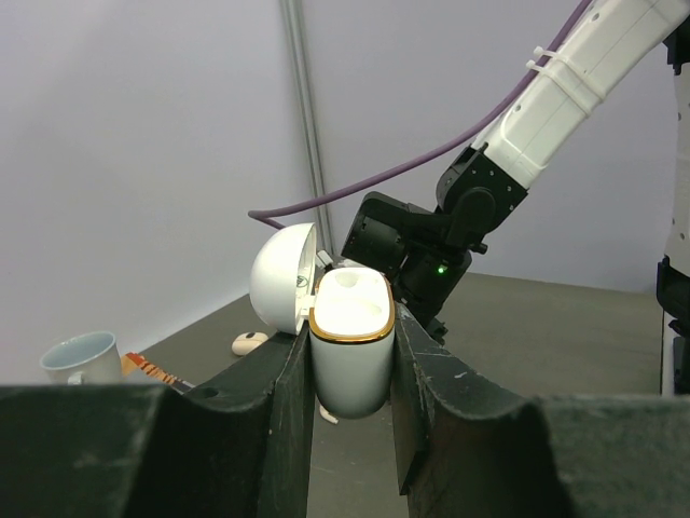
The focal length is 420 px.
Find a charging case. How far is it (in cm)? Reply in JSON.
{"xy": [348, 312], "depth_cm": 11.5}
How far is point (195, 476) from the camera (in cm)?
4.3
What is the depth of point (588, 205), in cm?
72.5
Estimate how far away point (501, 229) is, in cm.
83.2
